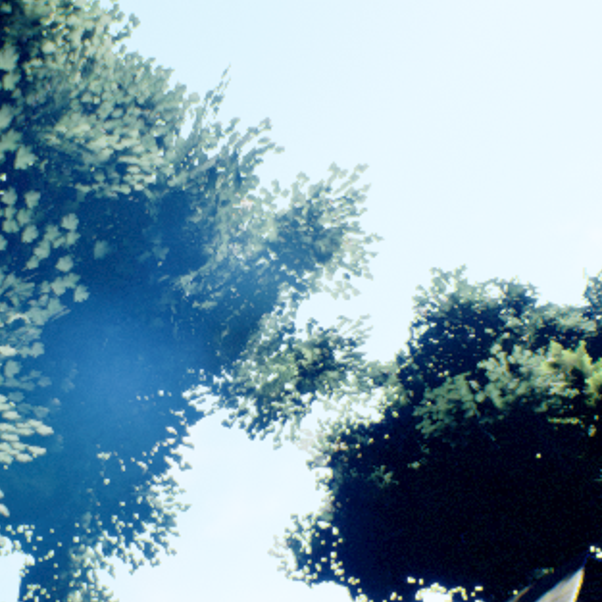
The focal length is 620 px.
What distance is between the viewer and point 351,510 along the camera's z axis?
126 feet

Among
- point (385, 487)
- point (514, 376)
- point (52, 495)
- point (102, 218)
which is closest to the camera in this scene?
point (52, 495)

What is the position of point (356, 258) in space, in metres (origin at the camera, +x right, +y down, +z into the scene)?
(2.22, -1.83, 27.69)

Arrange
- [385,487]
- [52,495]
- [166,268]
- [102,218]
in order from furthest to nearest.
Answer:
[385,487]
[166,268]
[102,218]
[52,495]

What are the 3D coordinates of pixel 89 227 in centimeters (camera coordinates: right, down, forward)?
(-758, -260, 2103)

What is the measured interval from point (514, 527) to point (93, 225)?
3121cm

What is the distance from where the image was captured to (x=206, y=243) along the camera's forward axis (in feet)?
85.9

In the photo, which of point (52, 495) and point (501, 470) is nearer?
point (52, 495)

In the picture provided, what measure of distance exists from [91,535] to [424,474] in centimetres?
1963

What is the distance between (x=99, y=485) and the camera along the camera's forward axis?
25684mm

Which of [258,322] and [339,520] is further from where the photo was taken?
[339,520]

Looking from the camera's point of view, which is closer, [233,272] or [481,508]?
[233,272]

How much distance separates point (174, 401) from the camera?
21.2 meters

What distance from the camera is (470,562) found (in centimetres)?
3480

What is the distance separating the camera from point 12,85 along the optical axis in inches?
471

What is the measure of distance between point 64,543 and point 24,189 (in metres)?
19.7

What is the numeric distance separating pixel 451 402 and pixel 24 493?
23271 mm

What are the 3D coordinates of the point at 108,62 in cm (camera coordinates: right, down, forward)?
(-725, -887, 2235)

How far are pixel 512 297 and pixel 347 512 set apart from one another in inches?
760

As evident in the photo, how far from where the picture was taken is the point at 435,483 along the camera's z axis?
1439 inches

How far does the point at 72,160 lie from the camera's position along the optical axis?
690 inches

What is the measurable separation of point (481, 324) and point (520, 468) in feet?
43.8

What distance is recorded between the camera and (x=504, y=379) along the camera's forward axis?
128 ft
